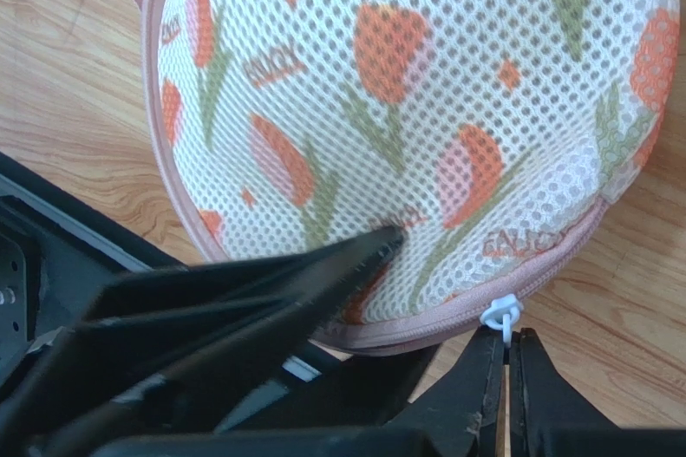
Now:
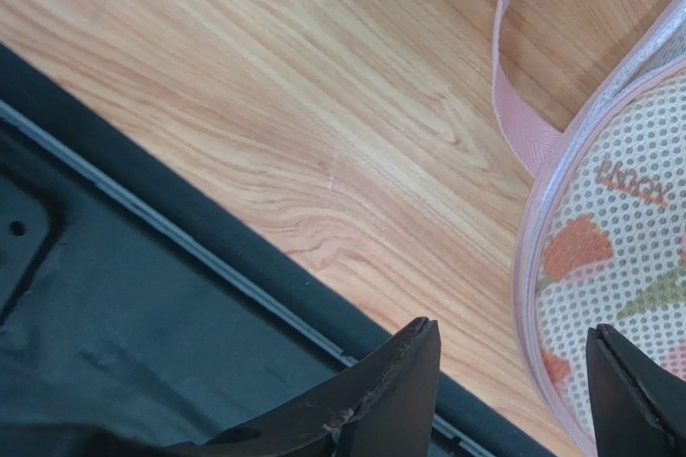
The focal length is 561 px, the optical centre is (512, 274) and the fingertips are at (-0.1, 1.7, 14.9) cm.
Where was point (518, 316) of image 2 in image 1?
[175, 192]
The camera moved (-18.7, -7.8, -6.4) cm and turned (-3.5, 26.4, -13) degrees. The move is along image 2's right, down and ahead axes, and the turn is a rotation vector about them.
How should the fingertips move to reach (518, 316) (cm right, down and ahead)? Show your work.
Same point in image 1: (175, 192)
Lens distortion: small
Corrected for the turn = (175, 192) rotated by (3.5, -26.4, 13) degrees = (-317, -62)
Shift in x = -317 - 518 = -835 px
Pixels from centre = -317 - 512 = -829 px
Depth = (focal length * move right - pixels from centre * move ahead) / shift = (561 * (-18.7) - (-829) * (-6.4)) / (-835) = (-10490.7 - 5305.6) / (-835) = -15796.3 / (-835) = 18.9 cm
Right of the camera = (x - centre x) * depth / focal length = (518 - 512) * 18.9 / 561 = 0.2 cm
Down from the camera = (y - centre y) * depth / focal length = (316 - 274) * 18.9 / 561 = 1.4 cm
Offset = (right, down, depth) - fingertips = (0.2, 1.4, 18.9) - (-0.1, 1.7, 14.9) = (0.3, -0.3, 4.0) cm
Between the fingers? no
